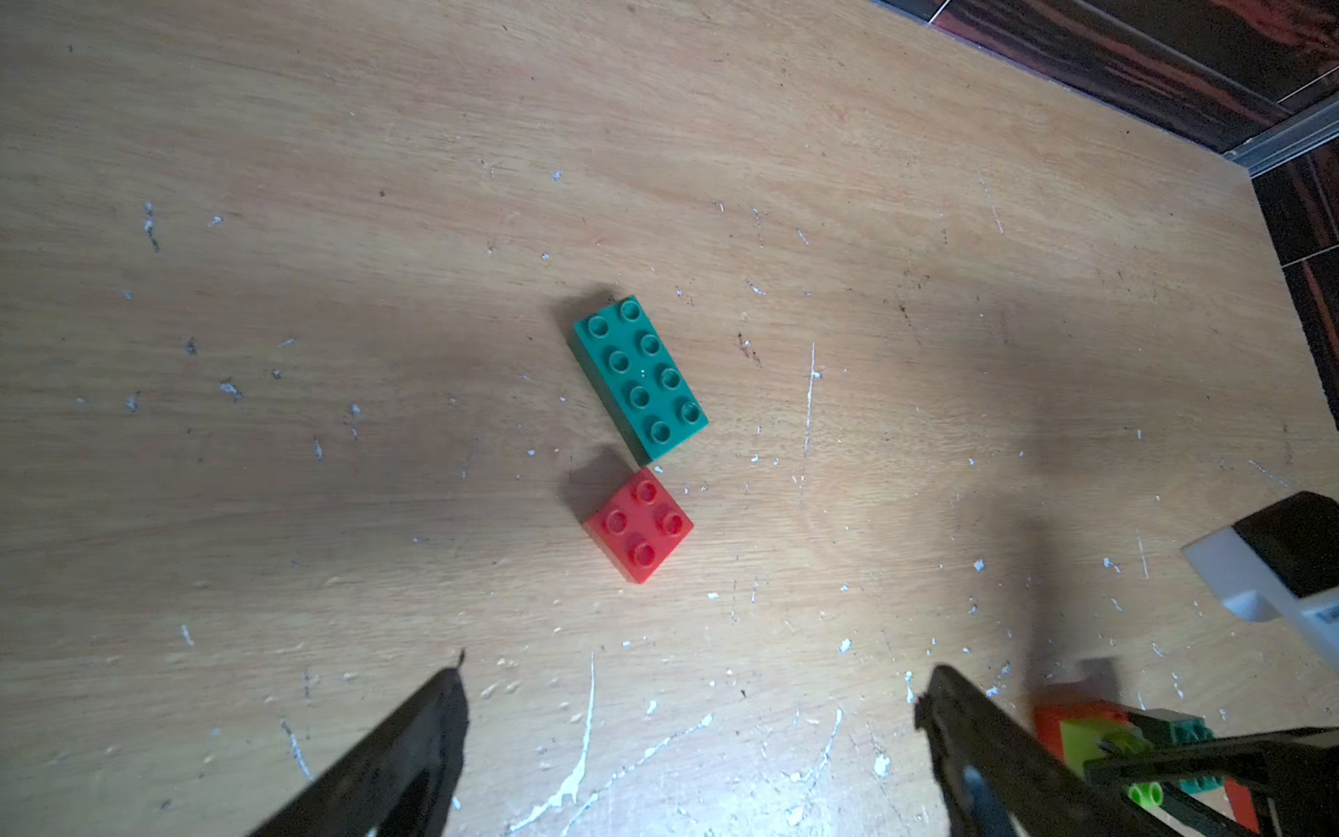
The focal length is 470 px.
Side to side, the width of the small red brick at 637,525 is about 3.3 cm.
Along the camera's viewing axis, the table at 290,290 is 17.8 cm out.
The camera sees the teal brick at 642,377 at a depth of 20.4 cm.
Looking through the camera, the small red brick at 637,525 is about 19.0 cm away.
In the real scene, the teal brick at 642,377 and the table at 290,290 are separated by 13.8 cm, point to point.
